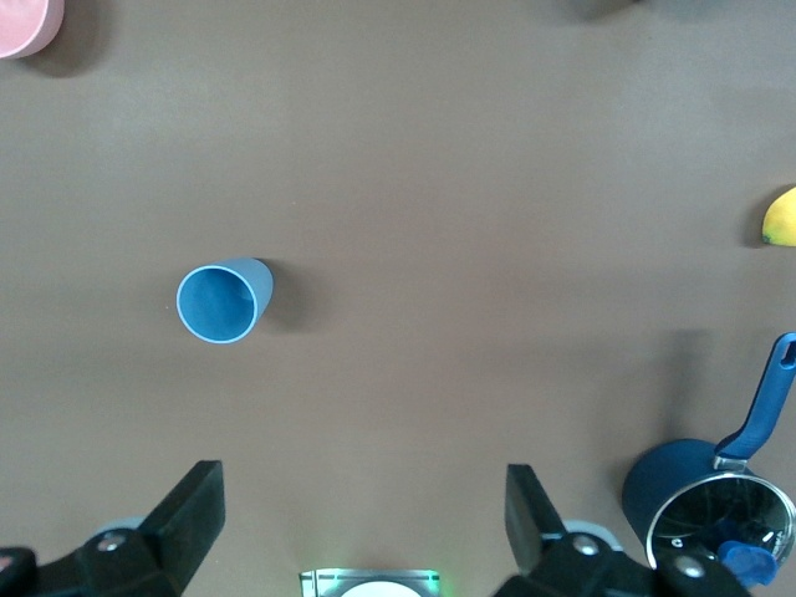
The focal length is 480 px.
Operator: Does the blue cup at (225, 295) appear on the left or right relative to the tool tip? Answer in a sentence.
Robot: The side of the gripper that the blue cup at (225, 295) is on is the left.
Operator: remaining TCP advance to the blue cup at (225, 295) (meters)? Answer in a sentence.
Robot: Along where the gripper points, the separation between its tips and the blue cup at (225, 295) is 0.387 meters.
